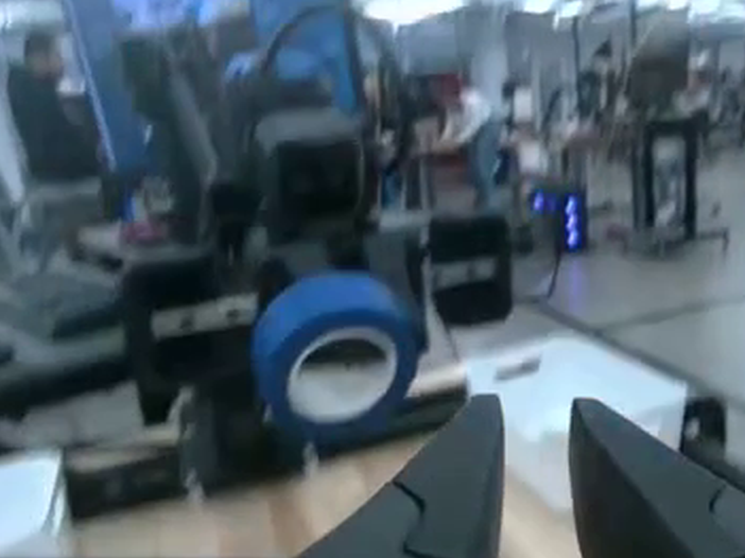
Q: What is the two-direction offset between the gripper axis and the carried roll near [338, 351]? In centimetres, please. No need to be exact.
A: Move the gripper 6cm to the left and 5cm down.
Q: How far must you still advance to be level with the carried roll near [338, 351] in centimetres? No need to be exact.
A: 14cm.
